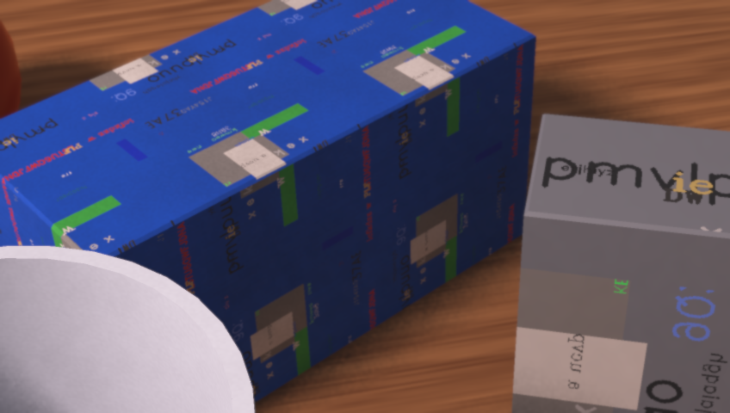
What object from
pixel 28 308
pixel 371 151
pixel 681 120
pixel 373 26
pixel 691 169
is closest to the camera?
pixel 28 308

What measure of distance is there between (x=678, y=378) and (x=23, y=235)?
15.5 centimetres

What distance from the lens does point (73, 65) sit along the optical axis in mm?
459

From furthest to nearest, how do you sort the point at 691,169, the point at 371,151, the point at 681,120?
the point at 681,120
the point at 371,151
the point at 691,169

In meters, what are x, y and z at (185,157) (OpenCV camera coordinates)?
(-0.042, -0.011, 0.295)

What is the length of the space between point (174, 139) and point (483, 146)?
88 millimetres

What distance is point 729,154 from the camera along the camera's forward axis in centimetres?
27.5

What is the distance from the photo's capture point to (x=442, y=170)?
1.095 ft

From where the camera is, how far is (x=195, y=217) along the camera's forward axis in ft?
0.918

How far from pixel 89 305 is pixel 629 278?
11.9cm

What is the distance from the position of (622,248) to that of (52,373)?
0.119 m

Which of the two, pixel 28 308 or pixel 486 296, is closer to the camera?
pixel 28 308

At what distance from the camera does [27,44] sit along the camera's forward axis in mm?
472

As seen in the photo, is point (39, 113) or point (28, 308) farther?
point (39, 113)

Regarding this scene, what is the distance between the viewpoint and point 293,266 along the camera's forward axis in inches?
12.24

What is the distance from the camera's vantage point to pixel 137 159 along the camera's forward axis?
29.5 cm

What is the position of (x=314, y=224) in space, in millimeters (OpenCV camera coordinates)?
(-12, 5, 309)

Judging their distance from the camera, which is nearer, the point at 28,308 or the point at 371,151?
the point at 28,308

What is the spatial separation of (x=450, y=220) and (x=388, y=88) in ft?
0.164

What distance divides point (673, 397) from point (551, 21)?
21.9cm

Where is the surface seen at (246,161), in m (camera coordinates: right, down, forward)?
(-0.028, -0.011, 0.293)

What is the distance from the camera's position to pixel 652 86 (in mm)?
437

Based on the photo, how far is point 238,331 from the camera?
30.8 cm
